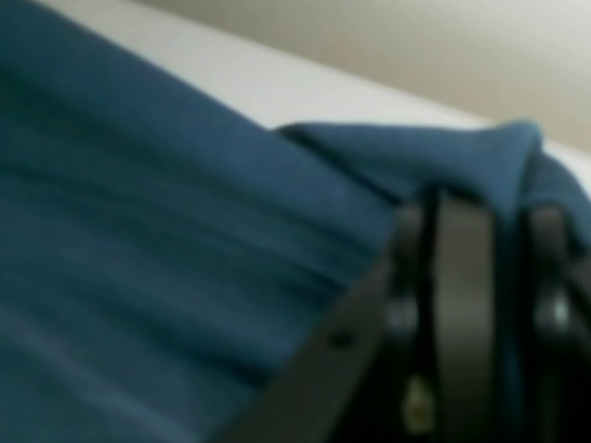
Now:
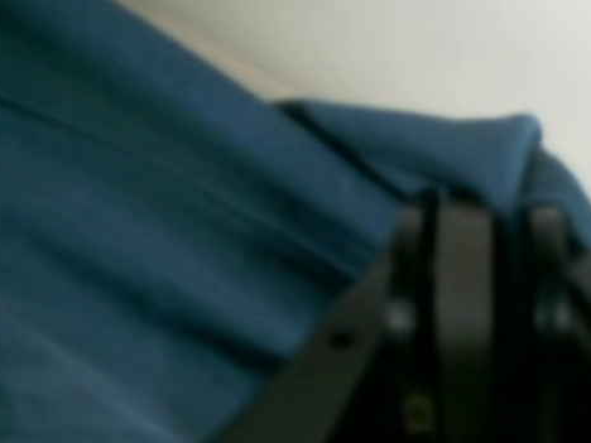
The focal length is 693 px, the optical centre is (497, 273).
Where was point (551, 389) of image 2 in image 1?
on the gripper
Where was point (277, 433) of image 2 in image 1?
on the gripper
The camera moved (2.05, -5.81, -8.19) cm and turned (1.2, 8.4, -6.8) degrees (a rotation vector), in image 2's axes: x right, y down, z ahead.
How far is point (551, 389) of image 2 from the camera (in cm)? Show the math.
In image 1: it moves with the camera, so can't triangulate
Depth: about 9.8 cm
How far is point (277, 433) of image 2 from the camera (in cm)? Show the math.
In image 1: it moves with the camera, so can't triangulate
Depth: about 6.9 cm
